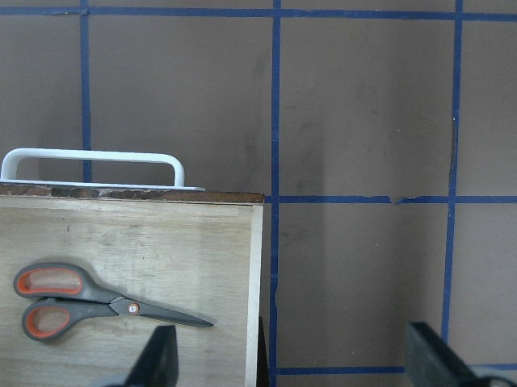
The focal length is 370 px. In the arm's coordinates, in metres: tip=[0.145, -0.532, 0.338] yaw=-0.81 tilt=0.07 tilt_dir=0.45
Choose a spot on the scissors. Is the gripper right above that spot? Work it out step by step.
Scissors: pixel (90, 297)
Spot straight below the gripper: (264, 230)
Gap right in the picture ≈ -0.177 m
Gap up in the picture ≈ -0.048 m
Picture right, in the arm's axes = (cos(yaw), sin(yaw)) = (cos(-0.81), sin(-0.81)) = (0.689, -0.724)
Picture up, in the arm's axes = (-sin(yaw), cos(yaw)) = (0.724, 0.689)
Move = gap right × picture right + gap up × picture up = -0.177 × (0.689, -0.724) + (-0.048) × (0.724, 0.689) = (-0.157, 0.095) m
New position = tip + move = (0.145, -0.532) + (-0.157, 0.095) = (-0.012, -0.437) m
Distance to move = √((-0.157)² + 0.095²) = 0.184 m
Lined up (within 0.02 m)? 0.184 ≥ 0.02, so no
